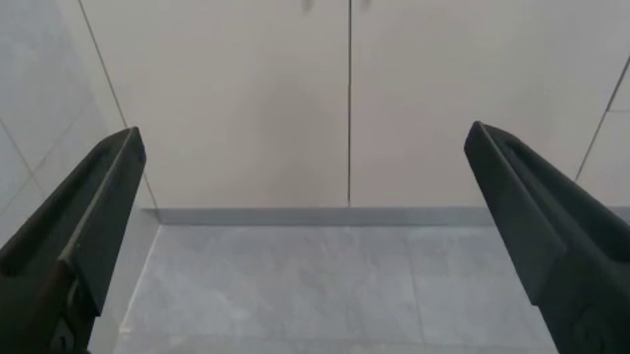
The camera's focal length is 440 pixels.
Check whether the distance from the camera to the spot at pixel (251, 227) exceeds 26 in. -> yes
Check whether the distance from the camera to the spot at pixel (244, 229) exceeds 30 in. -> yes
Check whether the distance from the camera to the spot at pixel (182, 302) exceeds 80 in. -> no
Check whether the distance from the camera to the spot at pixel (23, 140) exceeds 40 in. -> no
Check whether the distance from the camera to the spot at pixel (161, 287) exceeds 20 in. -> yes
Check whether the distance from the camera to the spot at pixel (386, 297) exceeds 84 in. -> no
